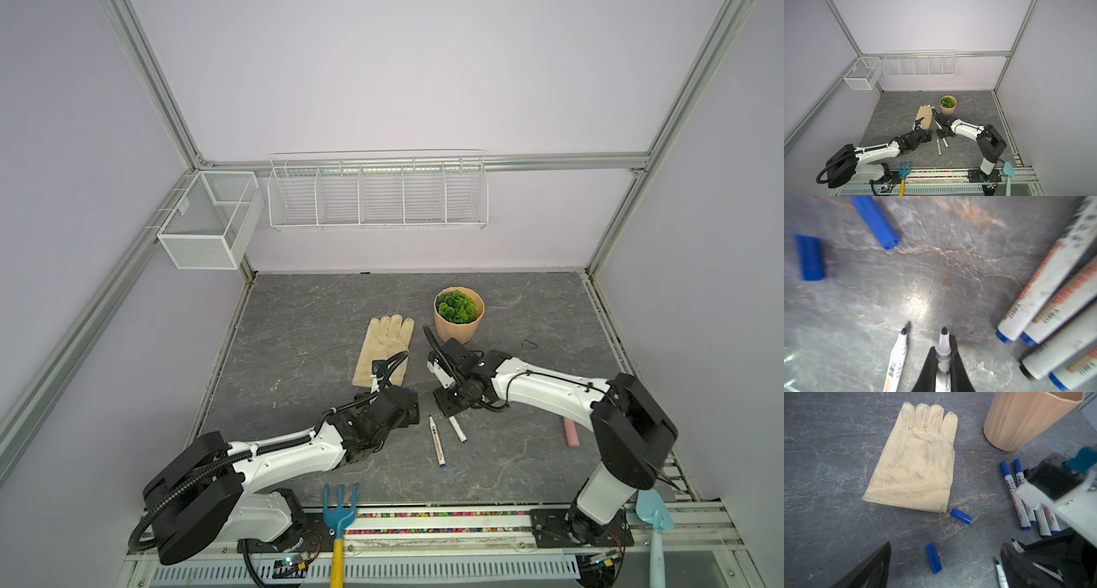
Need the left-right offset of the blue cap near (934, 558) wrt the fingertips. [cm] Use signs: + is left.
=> 1.0
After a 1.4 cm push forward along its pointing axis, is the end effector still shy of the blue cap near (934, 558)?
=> Yes.
